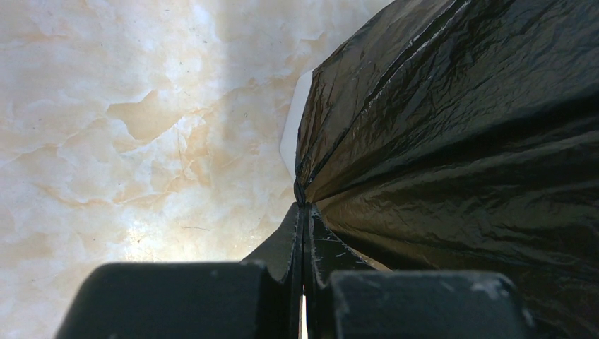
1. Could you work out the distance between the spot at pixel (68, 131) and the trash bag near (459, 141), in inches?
About 8.1 inches.
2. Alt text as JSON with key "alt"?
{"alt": "A gripper holding wrinkled black plastic over a marbled surface"}
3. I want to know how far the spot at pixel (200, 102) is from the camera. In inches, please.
About 8.4 inches from the camera.
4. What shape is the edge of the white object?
The visible edge of the white object is gently curved.
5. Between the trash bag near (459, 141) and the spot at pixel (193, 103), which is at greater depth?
The spot at pixel (193, 103) is further away.
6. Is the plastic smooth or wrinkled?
Wrinkled
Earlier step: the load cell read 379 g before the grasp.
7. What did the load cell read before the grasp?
379 g
